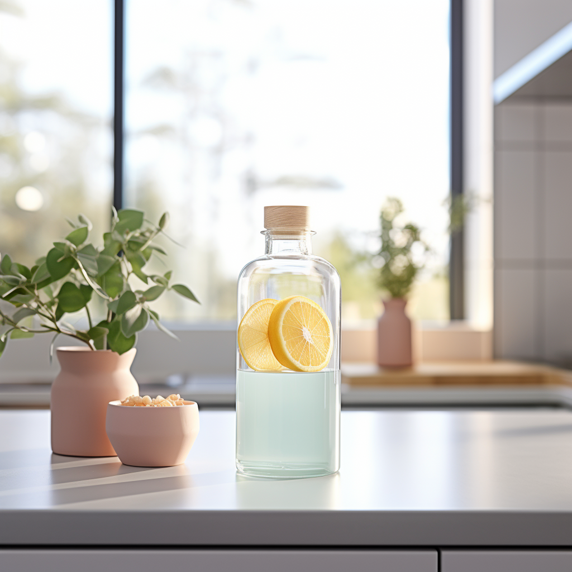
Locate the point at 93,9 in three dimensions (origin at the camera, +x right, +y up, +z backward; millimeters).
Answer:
(-803, 1151, -2789)

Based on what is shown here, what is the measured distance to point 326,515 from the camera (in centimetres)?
54

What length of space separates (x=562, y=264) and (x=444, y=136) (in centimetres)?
74

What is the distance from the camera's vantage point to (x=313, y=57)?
2.85 m

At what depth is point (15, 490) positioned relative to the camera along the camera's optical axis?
1.99ft

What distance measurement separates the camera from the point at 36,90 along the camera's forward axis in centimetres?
273

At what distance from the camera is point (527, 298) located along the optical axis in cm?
262

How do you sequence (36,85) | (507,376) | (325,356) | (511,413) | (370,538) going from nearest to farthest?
(370,538) → (325,356) → (511,413) → (507,376) → (36,85)

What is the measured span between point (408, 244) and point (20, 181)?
1556 mm

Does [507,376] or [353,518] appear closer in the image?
[353,518]

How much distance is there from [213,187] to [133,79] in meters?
0.57

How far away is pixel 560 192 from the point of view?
103 inches

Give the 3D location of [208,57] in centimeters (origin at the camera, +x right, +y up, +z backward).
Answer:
(-33, 96, -282)

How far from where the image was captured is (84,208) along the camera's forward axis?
2.76 meters

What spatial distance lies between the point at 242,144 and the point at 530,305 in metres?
1.34

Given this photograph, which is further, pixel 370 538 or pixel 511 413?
pixel 511 413

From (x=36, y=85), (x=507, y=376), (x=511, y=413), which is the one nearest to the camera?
(x=511, y=413)

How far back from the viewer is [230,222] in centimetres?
281

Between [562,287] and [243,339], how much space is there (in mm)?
2264

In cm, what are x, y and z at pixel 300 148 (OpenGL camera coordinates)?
(6, 58, -284)

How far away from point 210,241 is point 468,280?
3.61 ft

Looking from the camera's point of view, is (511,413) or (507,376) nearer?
(511,413)

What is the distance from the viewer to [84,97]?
2.78m
